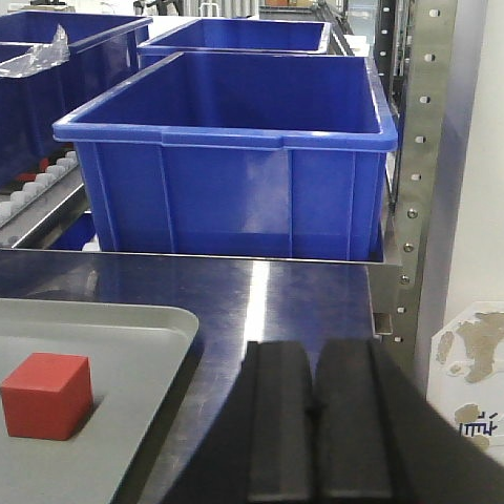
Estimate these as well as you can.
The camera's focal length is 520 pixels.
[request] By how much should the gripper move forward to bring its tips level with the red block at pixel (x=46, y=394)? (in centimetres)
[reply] Close to 13.9 cm.
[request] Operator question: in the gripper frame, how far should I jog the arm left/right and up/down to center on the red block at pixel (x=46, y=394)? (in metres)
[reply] It's 0.145 m left and 0.117 m down.
